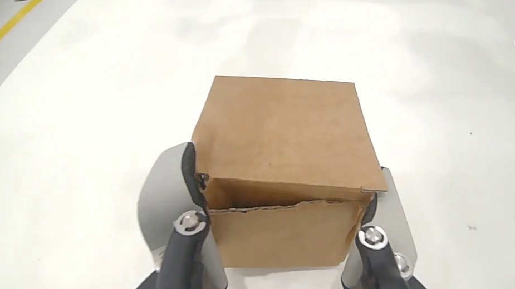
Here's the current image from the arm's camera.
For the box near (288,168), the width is 3 inches.
